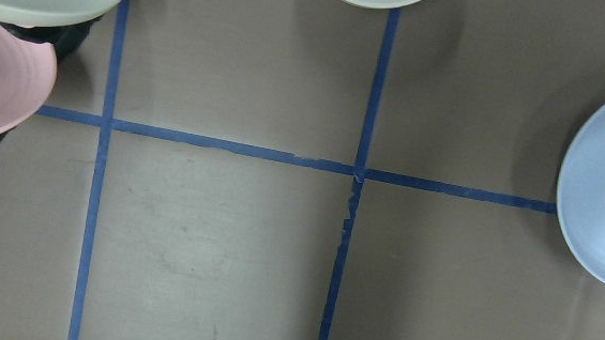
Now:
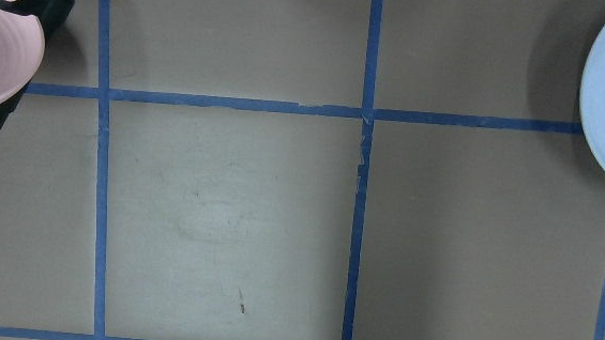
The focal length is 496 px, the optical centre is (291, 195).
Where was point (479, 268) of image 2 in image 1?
[446, 329]
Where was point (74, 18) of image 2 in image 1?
[86, 47]
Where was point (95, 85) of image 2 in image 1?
[99, 113]
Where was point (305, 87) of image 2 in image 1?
[303, 140]
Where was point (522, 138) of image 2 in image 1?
[499, 212]
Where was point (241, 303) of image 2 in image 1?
[215, 338]
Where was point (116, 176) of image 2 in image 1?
[107, 203]
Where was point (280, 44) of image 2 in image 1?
[283, 97]
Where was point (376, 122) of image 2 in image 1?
[366, 181]
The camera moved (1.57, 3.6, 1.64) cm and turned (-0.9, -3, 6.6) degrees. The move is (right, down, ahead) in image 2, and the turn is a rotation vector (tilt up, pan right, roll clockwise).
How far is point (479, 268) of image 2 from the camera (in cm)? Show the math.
Match in image 1: (446, 329)
Lens distortion: small
Corrected for the turn = (446, 329) rotated by (0.9, 3, -6.6) degrees = (489, 303)
Disparity in y = 303 - 268 = 35 px
Pixels from centre = 303 - 195 = 108 px
Depth = (focal length · move down - pixels from centre · move ahead) / disparity = (496 · 3.6 - 108 · 1.64) / 35 = (1785.6 - 177.12) / 35 = 1608.48 / 35 = 46.0 cm
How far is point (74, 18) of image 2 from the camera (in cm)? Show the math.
Match in image 1: (86, 47)
Lens distortion: small
Corrected for the turn = (86, 47) rotated by (0.9, 3, -6.6) degrees = (99, 64)
Disparity in y = 64 - 18 = 46 px
Pixels from centre = 64 - 195 = -131 px
Depth = (focal length · move down - pixels from centre · move ahead) / disparity = (496 · 3.6 - (-131) · 1.64) / 46 = (1785.6 - (-214.84)) / 46 = 2000.44 / 46 = 43.5 cm
